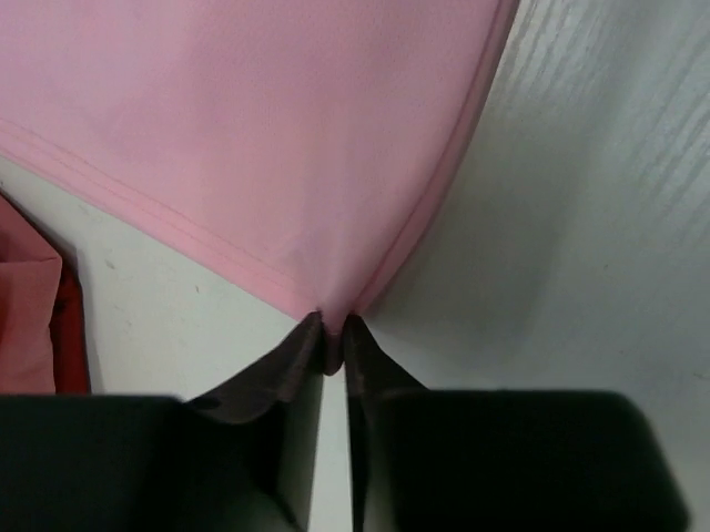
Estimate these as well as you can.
how far between point (315, 124) and point (507, 99)
(A) 40mm
(B) 111mm
(C) 79mm
(D) 56mm
(D)
If you measured straight from point (543, 337) to point (374, 206) with a ruler, what would you get?
(A) 62mm
(B) 120mm
(A)
Who's farther from the camera here, point (150, 166) or point (435, 294)?
(A) point (150, 166)
(B) point (435, 294)
(A)
Is point (543, 337) farther from the camera than point (507, 99), or is it the other way around?
(A) point (507, 99)
(B) point (543, 337)
(B)
How far off is point (150, 166) from point (435, 294)?
(A) 187mm
(B) 273mm
(C) 401mm
(D) 127mm
(D)
Can you tell if point (193, 251) is closer to the camera than point (374, 206)?
(A) Yes
(B) No
(B)
I'd like the distance from the camera to point (315, 124).
(A) 988mm
(B) 503mm
(C) 130mm
(D) 255mm
(C)
